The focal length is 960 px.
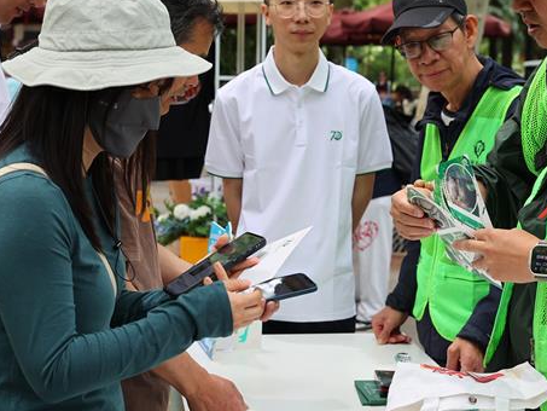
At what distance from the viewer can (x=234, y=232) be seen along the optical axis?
360 centimetres

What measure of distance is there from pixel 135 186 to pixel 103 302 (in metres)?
0.64

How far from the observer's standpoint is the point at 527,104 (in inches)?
87.0

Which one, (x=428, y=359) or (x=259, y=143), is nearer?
(x=428, y=359)

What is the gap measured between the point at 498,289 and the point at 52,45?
1218mm

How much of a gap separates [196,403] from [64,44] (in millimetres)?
953

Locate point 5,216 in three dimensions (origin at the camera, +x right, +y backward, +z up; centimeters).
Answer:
(-42, -154, -2)

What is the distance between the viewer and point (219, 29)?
8.87 ft

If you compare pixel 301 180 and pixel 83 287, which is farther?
pixel 301 180

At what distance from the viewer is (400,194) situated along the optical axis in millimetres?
2212

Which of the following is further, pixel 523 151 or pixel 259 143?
pixel 259 143

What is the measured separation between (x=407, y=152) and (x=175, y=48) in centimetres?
406

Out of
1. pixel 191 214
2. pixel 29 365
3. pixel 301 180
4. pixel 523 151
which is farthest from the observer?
pixel 191 214

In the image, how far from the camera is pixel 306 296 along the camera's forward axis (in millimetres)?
3317

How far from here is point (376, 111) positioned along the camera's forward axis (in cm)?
353

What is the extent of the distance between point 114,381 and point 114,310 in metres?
0.21

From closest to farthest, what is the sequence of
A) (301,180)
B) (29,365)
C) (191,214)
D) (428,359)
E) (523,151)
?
1. (29,365)
2. (523,151)
3. (428,359)
4. (301,180)
5. (191,214)

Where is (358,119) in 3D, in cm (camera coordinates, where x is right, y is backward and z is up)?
(31, -348, 31)

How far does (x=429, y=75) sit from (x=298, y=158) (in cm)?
70

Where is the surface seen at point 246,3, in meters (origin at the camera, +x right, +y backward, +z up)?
(-0.25, -9.30, 1.95)

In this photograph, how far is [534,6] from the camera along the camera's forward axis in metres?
1.85

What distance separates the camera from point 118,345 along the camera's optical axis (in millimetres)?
1602

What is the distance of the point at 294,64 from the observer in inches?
135
